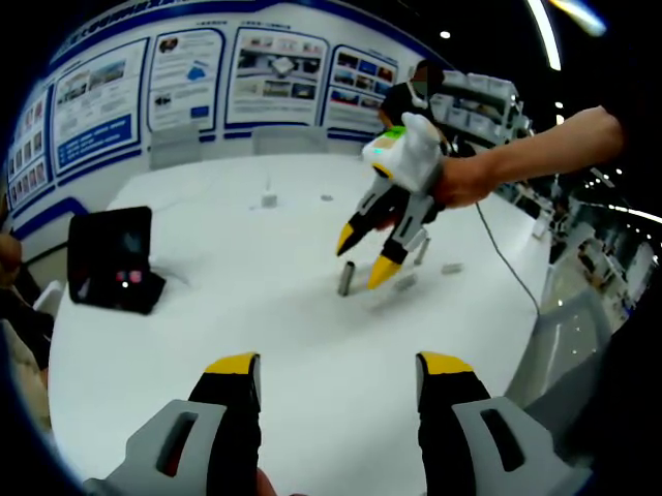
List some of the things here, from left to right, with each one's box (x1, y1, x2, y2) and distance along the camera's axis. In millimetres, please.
gray chair: [150, 124, 202, 171]; 1287 mm
gray chair: [252, 125, 328, 155]; 955 mm
wall poster: [322, 45, 397, 134]; 1939 mm
gray metal cylinder: [338, 261, 355, 297]; 289 mm
white storage bin: [430, 94, 454, 122]; 2105 mm
small white box: [447, 107, 469, 129]; 2008 mm
white storage bin: [469, 113, 495, 138]; 1810 mm

